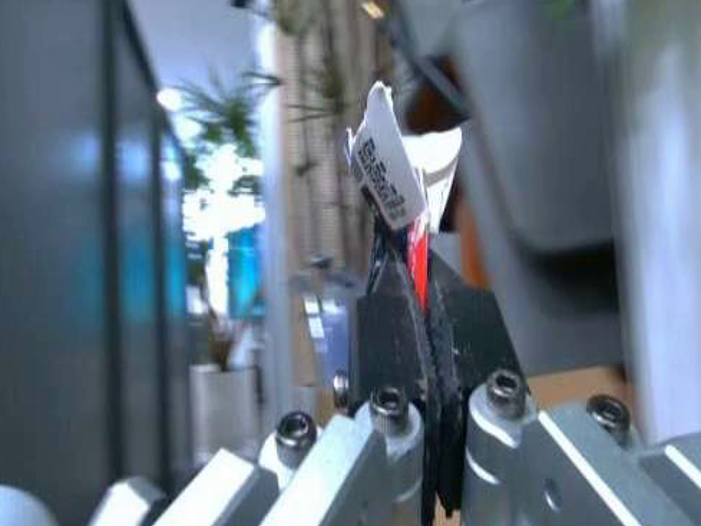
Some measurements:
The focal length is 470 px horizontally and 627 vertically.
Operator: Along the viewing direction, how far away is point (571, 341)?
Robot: Its depth is about 0.847 m.
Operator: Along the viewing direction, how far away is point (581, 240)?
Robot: Its depth is about 0.846 m.
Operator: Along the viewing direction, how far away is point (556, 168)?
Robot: Its depth is about 0.874 m.
